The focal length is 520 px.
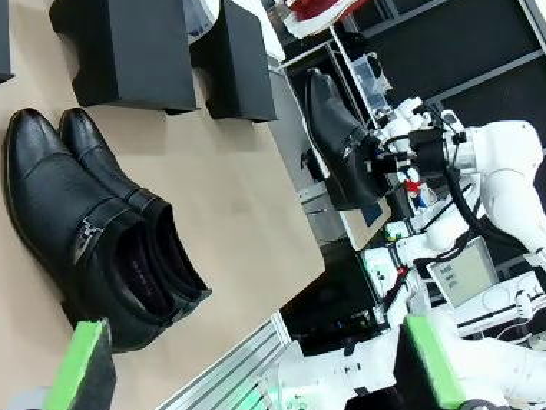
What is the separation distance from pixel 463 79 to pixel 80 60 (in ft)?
13.998

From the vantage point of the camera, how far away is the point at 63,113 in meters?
0.562

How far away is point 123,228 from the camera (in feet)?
1.534

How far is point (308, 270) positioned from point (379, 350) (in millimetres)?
244

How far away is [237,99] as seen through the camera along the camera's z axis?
3.212 feet

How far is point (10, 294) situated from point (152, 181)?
0.324 metres

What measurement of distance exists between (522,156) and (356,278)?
1.284m

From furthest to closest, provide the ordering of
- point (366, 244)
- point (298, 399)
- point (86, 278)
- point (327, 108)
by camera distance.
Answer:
point (366, 244) → point (298, 399) → point (327, 108) → point (86, 278)

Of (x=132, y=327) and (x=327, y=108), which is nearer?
(x=132, y=327)

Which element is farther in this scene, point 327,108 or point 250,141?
point 250,141

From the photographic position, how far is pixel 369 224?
2439 millimetres

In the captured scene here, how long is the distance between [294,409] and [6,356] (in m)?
0.765

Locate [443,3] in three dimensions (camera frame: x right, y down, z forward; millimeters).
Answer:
(1543, -1794, 4261)

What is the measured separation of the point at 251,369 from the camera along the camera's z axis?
1.036 m

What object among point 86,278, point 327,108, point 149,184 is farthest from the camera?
point 327,108

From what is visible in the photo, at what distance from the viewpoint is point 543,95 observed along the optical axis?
404.9 centimetres

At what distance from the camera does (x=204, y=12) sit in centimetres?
120.5

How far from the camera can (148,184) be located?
0.715 meters

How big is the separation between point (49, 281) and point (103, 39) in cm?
31.9

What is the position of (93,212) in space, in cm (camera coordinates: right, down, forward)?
(-16.8, 0.8, 47.0)

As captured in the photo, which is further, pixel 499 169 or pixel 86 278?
pixel 499 169

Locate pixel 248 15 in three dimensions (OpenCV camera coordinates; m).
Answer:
(-0.052, -0.413, 1.082)

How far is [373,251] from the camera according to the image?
84.18 inches
